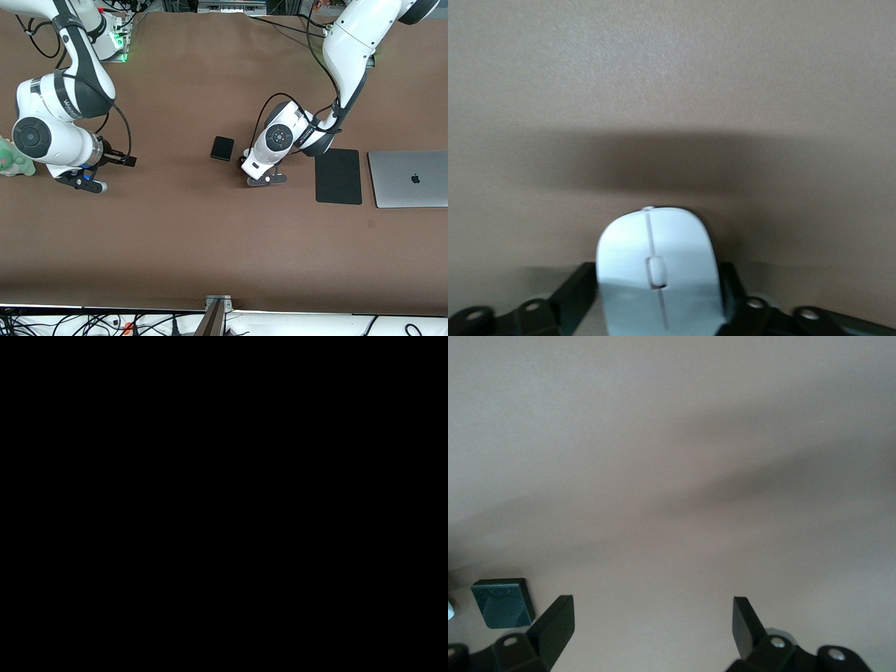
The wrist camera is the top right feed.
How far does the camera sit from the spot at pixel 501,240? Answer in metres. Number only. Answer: 0.140
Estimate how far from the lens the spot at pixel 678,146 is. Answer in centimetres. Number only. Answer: 13.5
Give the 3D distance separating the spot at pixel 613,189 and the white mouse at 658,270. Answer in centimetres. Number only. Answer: 4.6
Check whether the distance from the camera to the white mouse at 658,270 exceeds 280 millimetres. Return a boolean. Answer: False
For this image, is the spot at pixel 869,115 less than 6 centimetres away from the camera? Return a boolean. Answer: False
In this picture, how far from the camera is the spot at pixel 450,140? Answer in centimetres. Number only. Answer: 12.6
